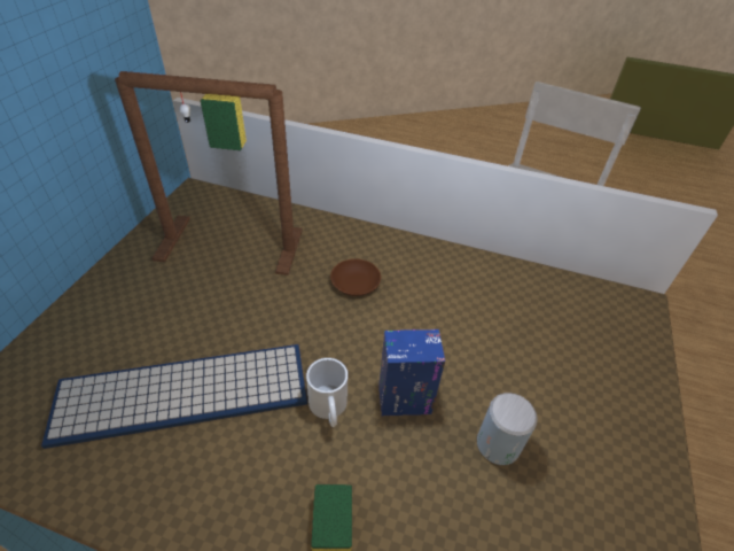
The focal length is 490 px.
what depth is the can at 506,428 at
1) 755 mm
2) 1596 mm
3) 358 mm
1)
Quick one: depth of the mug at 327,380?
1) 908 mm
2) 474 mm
1)
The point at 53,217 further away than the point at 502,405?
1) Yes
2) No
1)
